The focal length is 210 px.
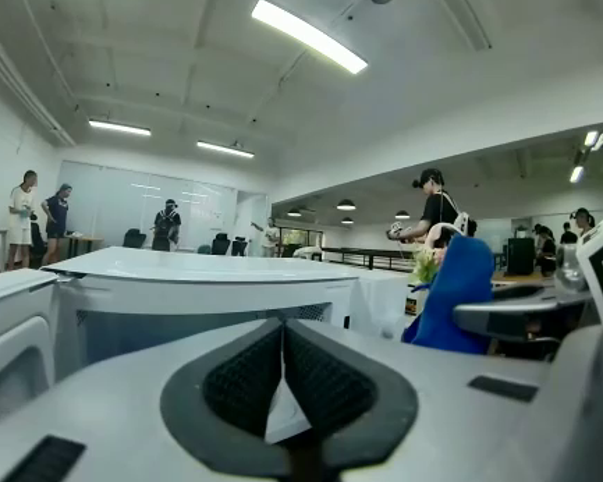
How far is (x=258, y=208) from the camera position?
18.258 feet

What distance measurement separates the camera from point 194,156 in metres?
4.564

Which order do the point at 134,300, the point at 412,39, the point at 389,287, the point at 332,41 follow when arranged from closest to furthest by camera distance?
the point at 134,300 < the point at 389,287 < the point at 332,41 < the point at 412,39

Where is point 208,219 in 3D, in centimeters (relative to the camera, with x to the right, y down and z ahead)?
(-231.3, -50.8, 488.6)

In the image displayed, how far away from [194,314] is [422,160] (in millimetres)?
3177

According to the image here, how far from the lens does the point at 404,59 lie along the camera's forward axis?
2.288m

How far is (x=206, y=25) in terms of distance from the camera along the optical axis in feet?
6.021

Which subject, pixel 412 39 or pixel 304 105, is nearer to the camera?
pixel 412 39

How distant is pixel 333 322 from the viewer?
28.3 centimetres

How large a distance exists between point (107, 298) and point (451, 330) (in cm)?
31.5

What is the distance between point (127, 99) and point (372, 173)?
512.0 cm

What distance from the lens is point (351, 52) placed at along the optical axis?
154.1 centimetres

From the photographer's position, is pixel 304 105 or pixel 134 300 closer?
pixel 134 300

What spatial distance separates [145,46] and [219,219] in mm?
3987

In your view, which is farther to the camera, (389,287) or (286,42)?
(286,42)

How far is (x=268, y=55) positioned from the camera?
8.268 feet

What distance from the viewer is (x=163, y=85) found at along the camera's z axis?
2925 millimetres

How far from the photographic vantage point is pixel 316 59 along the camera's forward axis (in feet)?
8.474

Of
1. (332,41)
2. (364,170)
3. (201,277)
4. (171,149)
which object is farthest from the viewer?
(171,149)

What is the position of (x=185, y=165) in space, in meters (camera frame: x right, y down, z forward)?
(-2.842, -1.837, 4.494)

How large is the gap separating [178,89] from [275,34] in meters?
2.338

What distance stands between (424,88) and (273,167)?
4190 millimetres

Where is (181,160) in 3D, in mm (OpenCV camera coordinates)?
(-2934, -1930, 4424)
